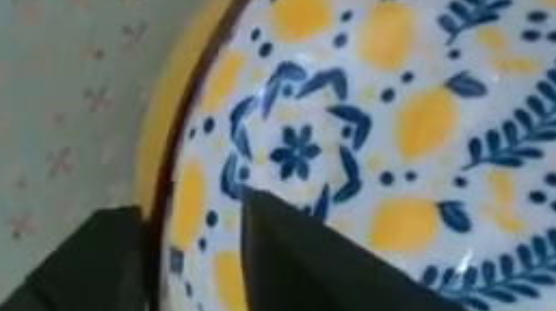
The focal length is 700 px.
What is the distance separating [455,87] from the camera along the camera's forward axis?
158mm

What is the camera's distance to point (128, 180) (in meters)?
0.166

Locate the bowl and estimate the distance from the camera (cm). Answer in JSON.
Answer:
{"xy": [418, 130], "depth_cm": 15.9}

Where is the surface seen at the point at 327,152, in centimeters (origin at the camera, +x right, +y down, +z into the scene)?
(1.0, -0.1, 15.3)

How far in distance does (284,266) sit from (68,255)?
0.084ft

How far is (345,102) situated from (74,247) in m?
0.080

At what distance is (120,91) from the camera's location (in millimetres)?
158

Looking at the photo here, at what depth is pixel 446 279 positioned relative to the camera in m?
0.164

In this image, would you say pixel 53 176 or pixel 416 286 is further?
pixel 53 176

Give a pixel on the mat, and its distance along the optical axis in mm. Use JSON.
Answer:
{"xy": [70, 22], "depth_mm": 147}

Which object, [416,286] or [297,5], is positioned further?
[297,5]

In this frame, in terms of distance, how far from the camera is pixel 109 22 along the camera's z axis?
0.152 metres

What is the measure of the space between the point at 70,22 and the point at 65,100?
1.8cm

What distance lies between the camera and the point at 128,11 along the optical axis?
154mm

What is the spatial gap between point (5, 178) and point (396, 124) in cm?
8.6

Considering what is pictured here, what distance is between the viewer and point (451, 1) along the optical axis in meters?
0.148

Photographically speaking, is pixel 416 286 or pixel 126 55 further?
pixel 126 55

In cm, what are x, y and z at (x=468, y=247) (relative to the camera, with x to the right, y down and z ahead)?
(3.9, 1.9, 16.4)

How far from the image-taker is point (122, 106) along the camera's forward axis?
0.160 metres
